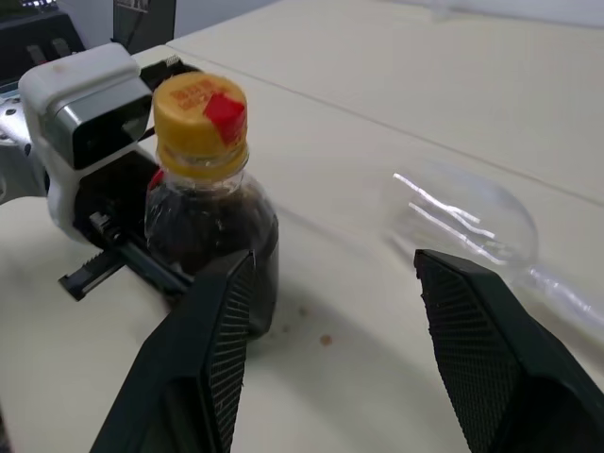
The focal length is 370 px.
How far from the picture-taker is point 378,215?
0.980ft

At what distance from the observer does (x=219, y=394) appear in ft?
0.213

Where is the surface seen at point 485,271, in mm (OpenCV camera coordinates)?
(40, 9, 79)

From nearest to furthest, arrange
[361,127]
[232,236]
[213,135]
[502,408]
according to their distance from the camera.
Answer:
[502,408] < [213,135] < [232,236] < [361,127]

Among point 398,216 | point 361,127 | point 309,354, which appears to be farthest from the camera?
point 361,127

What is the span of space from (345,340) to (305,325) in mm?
28

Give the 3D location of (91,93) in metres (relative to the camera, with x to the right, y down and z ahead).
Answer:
(-0.082, -0.053, 0.147)

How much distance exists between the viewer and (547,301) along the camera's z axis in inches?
8.94

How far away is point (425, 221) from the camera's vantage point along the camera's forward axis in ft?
0.945

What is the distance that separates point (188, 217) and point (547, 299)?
0.721 ft

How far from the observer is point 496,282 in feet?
0.246

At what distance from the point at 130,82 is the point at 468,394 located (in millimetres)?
163

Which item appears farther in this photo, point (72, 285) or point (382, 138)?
point (382, 138)

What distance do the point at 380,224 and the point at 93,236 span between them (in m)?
0.198

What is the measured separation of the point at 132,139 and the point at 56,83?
4.1 centimetres

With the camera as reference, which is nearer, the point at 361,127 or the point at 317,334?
the point at 317,334

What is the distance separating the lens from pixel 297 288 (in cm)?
26.0

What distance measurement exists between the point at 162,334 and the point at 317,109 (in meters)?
0.399

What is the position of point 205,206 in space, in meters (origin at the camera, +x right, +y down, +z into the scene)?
(-0.035, -0.008, 0.140)

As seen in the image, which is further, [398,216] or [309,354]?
[398,216]

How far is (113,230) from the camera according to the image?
0.185 m

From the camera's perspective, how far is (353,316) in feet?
0.785

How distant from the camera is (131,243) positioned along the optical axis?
185 mm
